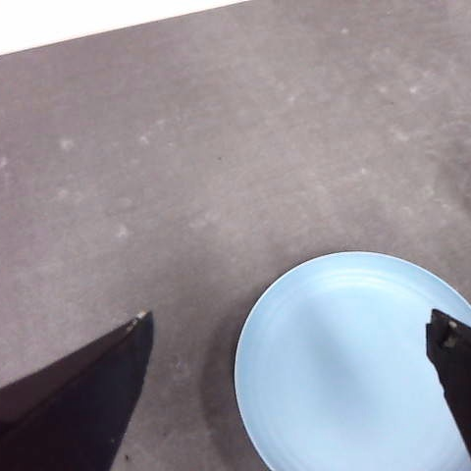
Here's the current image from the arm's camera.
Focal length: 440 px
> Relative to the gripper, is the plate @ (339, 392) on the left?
No
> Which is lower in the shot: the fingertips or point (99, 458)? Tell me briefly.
In the shot, point (99, 458) appears lower than the fingertips.
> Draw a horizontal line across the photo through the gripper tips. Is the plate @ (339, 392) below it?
Yes.
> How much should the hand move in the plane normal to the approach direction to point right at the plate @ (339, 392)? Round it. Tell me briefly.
You'd move 1 inch to the right and 6 inches down.
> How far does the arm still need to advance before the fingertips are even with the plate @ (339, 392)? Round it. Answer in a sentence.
Along the tool axis, the plate @ (339, 392) sits beyond the tool tip by 7 inches.
